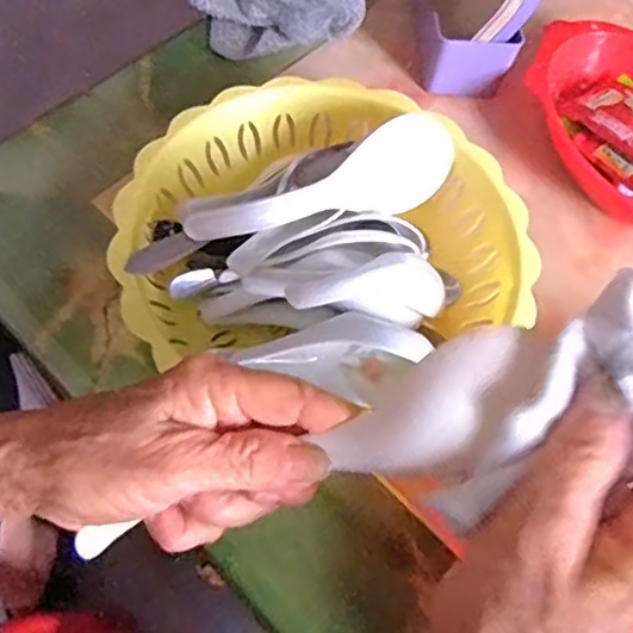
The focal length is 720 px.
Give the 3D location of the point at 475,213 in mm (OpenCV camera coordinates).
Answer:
(104, -70, 479)

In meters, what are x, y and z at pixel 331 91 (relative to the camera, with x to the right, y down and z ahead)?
(0.011, -0.160, 0.493)

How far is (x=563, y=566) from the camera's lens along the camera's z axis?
0.230 metres

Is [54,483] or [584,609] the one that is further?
[54,483]

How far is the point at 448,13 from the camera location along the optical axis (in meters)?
0.594

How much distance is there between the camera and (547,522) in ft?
0.763

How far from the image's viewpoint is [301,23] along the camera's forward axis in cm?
56.9

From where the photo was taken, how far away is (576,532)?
0.234 m

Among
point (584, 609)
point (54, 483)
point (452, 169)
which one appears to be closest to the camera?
point (584, 609)

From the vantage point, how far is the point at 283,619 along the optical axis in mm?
415

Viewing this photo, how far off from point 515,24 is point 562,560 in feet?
1.380

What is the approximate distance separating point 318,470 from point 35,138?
0.380 m

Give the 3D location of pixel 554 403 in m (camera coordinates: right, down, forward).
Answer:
(0.076, 0.026, 0.242)

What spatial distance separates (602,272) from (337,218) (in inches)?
7.64

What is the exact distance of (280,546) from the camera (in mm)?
428

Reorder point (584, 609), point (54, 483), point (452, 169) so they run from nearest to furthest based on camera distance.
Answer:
1. point (584, 609)
2. point (54, 483)
3. point (452, 169)

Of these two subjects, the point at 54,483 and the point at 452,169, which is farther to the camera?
the point at 452,169

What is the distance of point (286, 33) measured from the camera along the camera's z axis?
580mm

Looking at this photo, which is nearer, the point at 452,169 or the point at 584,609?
the point at 584,609

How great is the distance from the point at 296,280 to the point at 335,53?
0.893 feet

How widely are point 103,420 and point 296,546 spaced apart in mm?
195

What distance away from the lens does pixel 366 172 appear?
455 millimetres
